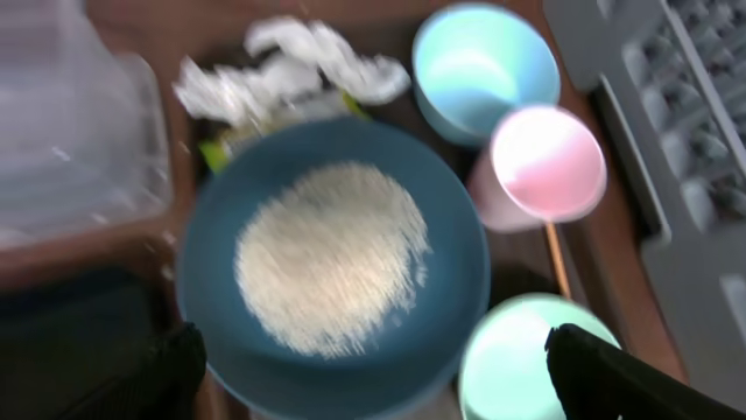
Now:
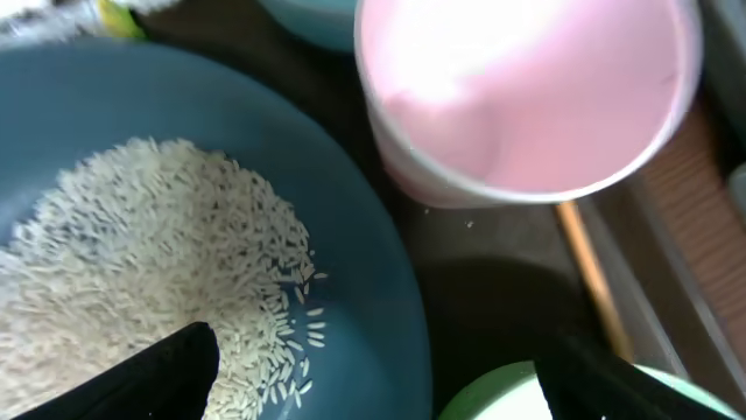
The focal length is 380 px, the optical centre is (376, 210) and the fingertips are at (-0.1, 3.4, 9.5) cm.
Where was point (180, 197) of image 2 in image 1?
[367, 196]
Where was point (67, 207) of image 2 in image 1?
[311, 189]
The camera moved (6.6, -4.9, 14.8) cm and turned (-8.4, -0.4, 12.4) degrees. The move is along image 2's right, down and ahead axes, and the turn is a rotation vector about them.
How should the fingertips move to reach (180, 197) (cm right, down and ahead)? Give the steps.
Same point in image 1: (367, 196)
Lens distortion: small
With the camera's turn undone = (367, 196) rotated by (8.4, 0.4, -12.4) degrees = (361, 142)
Shift in x = 361 - 180 = 181 px
Pixels from centre = 361 - 376 = -15 px
Depth = (focal length · move right - pixels from centre · move ahead) / shift = (380 · 6.6 - (-15) · 14.8) / 181 = (2508 - (-222)) / 181 = 2730 / 181 = 15.1 cm
Right of the camera = (x - centre x) · depth / focal length = (180 - 376) · 15.1 / 380 = -7.8 cm
Down from the camera = (y - centre y) · depth / focal length = (197 - 210) · 15.1 / 380 = -0.5 cm
From the fingertips = (right, down, depth) - fingertips = (-7.8, -0.5, 15.1) - (-0.1, 3.4, 9.5) = (-7.7, -3.9, 5.6) cm
If I closed now, would that point be between the fingertips? no
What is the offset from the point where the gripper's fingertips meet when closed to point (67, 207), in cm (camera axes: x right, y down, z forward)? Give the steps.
Same point in image 1: (311, 189)
Lens distortion: small
With the camera's turn undone = (311, 189) rotated by (8.4, 0.4, -12.4) degrees = (304, 147)
Shift in x = 304 - 67 = 237 px
Pixels from centre = 304 - 376 = -72 px
Depth = (focal length · move right - pixels from centre · move ahead) / shift = (380 · 6.6 - (-72) · 14.8) / 237 = (2508 - (-1065.6)) / 237 = 3573.6 / 237 = 15.1 cm
Right of the camera ≈ -12.5 cm
Down from the camera ≈ -0.2 cm
From the fingertips = (right, down, depth) - fingertips = (-12.5, -0.2, 15.1) - (-0.1, 3.4, 9.5) = (-12.4, -3.6, 5.6) cm
If I closed now, would that point be between the fingertips? no
